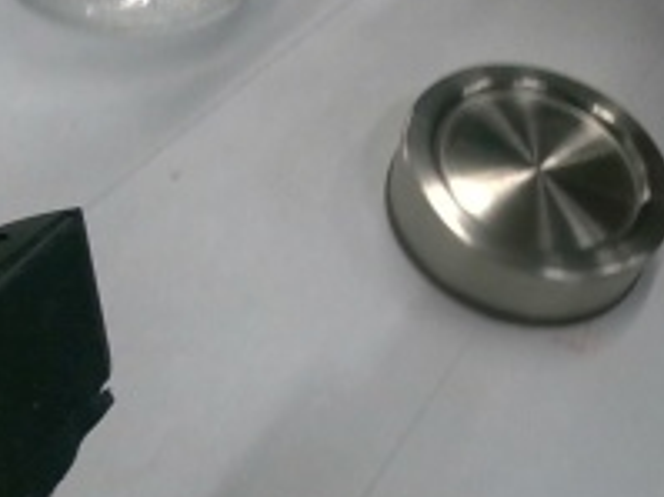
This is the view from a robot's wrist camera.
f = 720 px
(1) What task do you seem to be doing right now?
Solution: I may be about to pick up the round metal object or have just put it down, but a single image doesn't make the task certain.
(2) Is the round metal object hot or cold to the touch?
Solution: I can't tell its temperature from a photo.
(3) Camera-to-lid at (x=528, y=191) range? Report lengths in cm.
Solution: 17.7 cm
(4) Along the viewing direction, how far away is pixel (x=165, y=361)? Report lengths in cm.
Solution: 15.6 cm
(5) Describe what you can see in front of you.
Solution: A round, shiny silver metal piece that looks like a lid sits on a white surface at the upper right. A dark, angular shape, probably part of my gripper, comes in from the left edge. At the top left, the bottom of something clear and glassy is partly in view.
